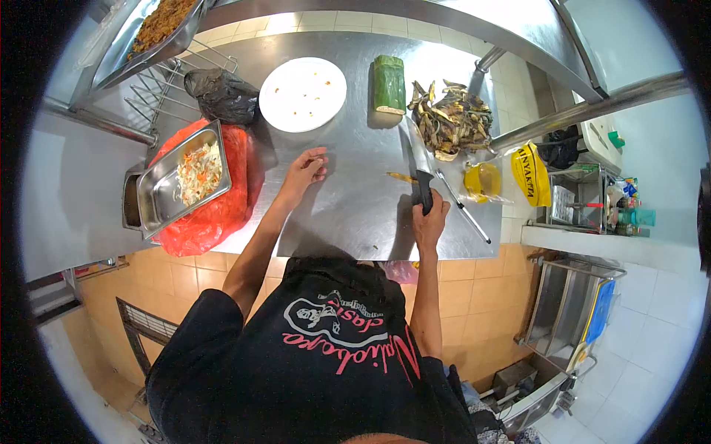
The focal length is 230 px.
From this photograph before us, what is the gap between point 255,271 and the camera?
38.6cm

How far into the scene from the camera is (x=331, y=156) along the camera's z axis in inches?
21.58

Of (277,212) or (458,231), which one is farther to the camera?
(458,231)

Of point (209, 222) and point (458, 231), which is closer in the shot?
point (209, 222)

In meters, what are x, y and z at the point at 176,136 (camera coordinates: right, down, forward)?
(-0.515, -0.228, 0.414)

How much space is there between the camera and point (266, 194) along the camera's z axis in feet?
1.760

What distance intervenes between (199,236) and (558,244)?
1.725 meters

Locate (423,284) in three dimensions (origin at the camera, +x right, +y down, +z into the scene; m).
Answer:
(0.115, 0.133, 0.458)

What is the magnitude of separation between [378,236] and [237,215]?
353 millimetres

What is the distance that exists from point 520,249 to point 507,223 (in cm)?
26.1

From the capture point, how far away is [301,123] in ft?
1.669

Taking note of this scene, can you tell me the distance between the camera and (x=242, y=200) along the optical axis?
0.485 metres

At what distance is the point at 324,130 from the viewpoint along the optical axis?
1.798 feet

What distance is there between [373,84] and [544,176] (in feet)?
1.559

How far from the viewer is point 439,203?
1.684ft

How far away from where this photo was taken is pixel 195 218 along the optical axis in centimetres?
41.0

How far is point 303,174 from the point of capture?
44.0 centimetres

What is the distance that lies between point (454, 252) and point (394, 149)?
32.0 centimetres

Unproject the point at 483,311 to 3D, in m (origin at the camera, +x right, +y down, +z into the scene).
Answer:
(0.893, 0.701, 1.505)

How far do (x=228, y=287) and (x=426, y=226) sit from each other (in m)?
0.423
